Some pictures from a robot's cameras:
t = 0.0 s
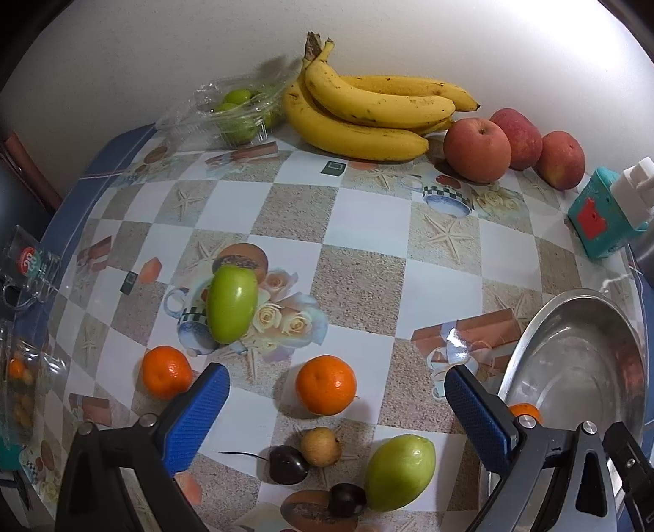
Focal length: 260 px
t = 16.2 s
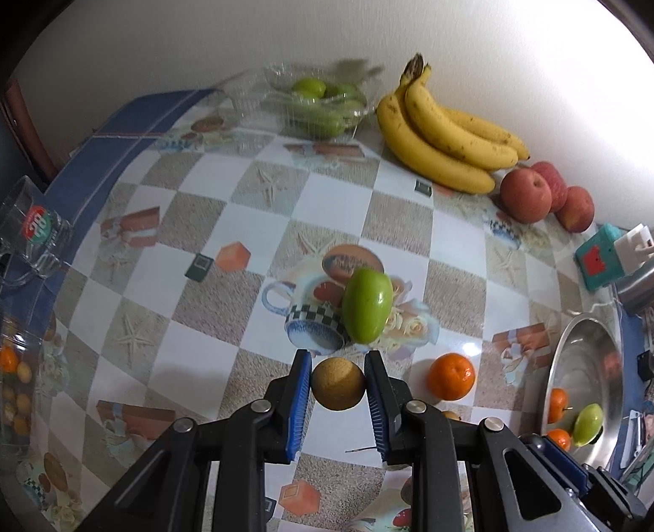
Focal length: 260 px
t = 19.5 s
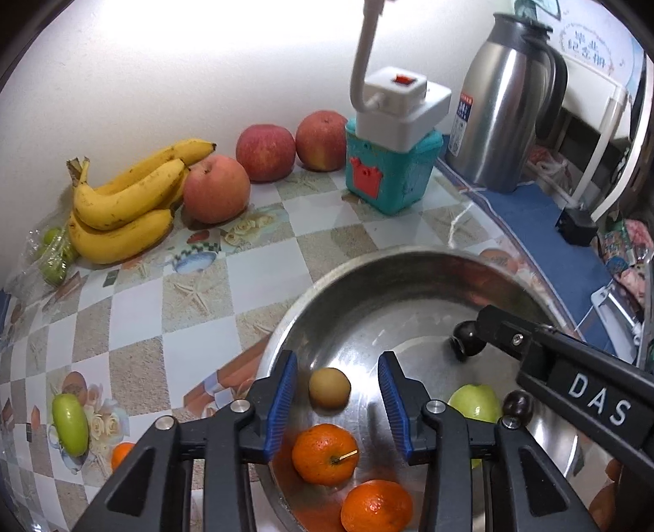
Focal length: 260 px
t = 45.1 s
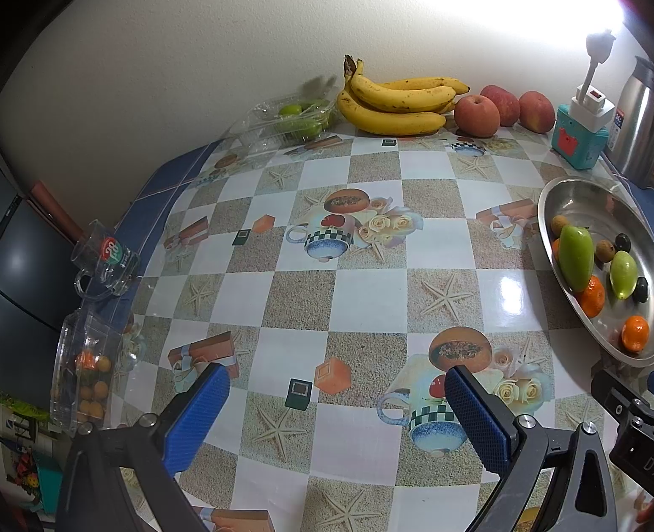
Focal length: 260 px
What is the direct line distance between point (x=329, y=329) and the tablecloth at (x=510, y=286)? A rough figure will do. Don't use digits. seven inches
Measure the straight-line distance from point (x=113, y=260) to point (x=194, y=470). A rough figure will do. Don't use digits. thirteen inches
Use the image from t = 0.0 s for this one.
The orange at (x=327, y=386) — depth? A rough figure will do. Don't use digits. five inches
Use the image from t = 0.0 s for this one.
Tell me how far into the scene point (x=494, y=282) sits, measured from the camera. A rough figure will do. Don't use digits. seven inches
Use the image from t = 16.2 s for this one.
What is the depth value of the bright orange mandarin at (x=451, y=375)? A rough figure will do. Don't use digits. six inches
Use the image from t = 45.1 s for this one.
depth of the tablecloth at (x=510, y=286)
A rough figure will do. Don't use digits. eight inches
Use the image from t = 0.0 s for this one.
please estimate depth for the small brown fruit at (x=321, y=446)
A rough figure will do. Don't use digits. five inches
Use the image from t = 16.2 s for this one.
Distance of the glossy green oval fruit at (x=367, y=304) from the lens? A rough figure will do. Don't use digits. seven inches
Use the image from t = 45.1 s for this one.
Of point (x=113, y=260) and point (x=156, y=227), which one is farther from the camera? point (x=156, y=227)
